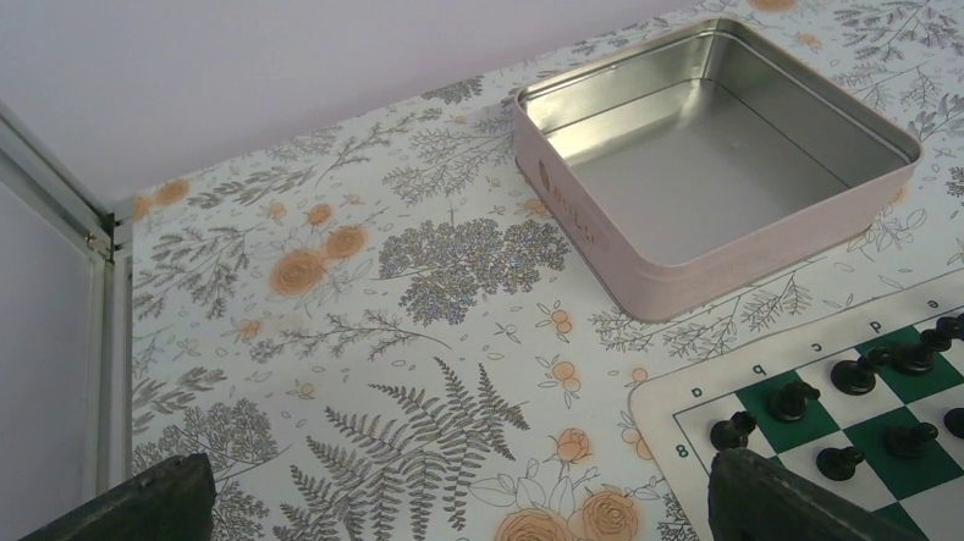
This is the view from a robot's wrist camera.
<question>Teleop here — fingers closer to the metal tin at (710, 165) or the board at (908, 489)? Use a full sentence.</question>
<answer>Comparing the metal tin with the board, the fingertips are nearer to the board.</answer>
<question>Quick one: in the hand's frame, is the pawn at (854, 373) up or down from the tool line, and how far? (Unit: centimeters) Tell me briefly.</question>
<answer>Move 8.5 cm down.</answer>
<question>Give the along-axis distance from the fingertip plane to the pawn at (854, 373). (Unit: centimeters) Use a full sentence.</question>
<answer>The along-axis distance from the fingertips to the pawn at (854, 373) works out to 16.5 cm.</answer>
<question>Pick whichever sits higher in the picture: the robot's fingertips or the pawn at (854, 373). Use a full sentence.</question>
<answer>The pawn at (854, 373) is higher in the picture.</answer>
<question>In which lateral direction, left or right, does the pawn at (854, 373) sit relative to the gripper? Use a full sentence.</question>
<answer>In the photo, the pawn at (854, 373) is found to the right of the gripper.</answer>
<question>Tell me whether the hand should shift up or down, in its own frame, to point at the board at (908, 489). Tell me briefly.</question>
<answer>The gripper should go down.</answer>
